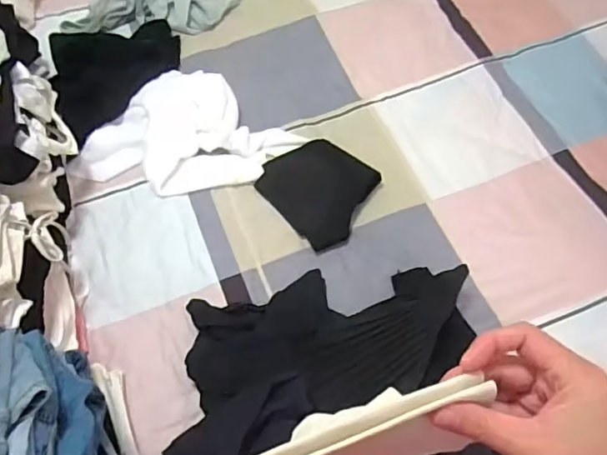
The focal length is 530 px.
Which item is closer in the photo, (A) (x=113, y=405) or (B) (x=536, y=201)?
(A) (x=113, y=405)

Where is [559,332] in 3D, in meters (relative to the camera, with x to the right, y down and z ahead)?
(0.489, 0.201, 1.018)

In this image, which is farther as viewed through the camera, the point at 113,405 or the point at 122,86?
the point at 122,86

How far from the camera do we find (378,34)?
143.6cm

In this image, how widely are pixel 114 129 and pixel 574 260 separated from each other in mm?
1026

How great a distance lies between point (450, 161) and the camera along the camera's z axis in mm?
1197

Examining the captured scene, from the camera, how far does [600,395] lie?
29.5 centimetres

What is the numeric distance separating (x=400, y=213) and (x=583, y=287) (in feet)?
1.258

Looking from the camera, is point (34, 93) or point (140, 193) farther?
point (140, 193)

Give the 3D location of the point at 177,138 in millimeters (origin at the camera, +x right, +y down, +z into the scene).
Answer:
(-285, -200, 1204)

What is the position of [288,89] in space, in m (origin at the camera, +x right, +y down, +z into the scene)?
(-0.036, -0.338, 1.309)

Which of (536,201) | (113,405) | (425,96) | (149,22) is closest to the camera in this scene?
(113,405)

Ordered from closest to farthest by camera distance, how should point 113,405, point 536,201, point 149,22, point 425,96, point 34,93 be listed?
point 113,405 → point 34,93 → point 536,201 → point 425,96 → point 149,22

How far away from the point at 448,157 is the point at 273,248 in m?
0.449

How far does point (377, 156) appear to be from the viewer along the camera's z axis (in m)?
1.193

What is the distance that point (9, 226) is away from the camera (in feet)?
2.868

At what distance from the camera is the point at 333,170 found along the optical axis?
3.800ft

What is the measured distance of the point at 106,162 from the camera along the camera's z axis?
1.195 metres

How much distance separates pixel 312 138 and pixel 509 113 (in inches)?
18.83

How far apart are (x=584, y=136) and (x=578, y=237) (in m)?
0.312

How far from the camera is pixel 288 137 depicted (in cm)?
122.7

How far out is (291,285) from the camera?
1064 mm

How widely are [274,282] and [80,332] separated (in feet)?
1.236
